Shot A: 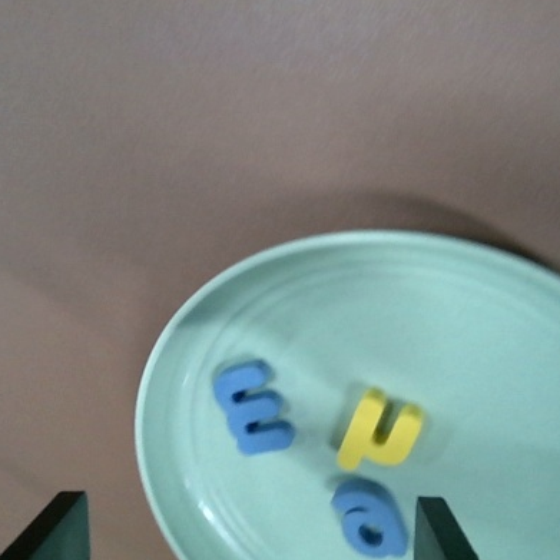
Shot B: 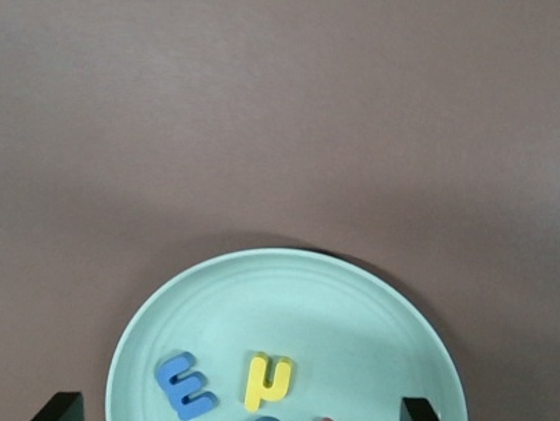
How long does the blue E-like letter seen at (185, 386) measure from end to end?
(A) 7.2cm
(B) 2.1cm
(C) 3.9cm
C
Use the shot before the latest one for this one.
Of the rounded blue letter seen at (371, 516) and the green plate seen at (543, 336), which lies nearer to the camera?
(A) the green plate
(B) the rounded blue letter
A
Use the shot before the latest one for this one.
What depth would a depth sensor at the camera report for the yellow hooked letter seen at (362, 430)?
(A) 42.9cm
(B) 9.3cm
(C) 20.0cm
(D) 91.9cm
C
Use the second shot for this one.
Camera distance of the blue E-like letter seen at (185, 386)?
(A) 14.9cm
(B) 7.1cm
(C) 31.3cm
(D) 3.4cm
C
